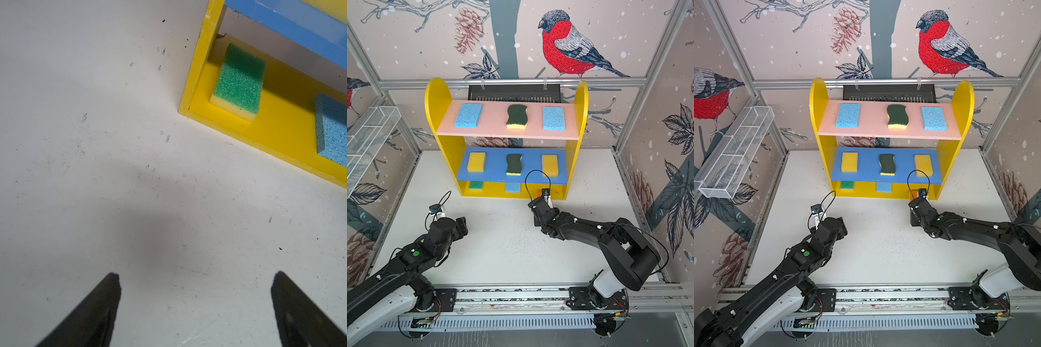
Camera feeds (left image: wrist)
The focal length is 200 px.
In this wrist-cam shot, should you move up or down to point straight at the green sponge near (x=239, y=81)?
a. up b. down
=> a
Is the green sponge near (x=239, y=81) to the gripper's left or to its right?
a. right b. left
=> a
Can you tell how far the green sponge near (x=239, y=81) is from the camera?
a. 29.0 in b. 47.0 in c. 11.0 in d. 17.9 in
=> c
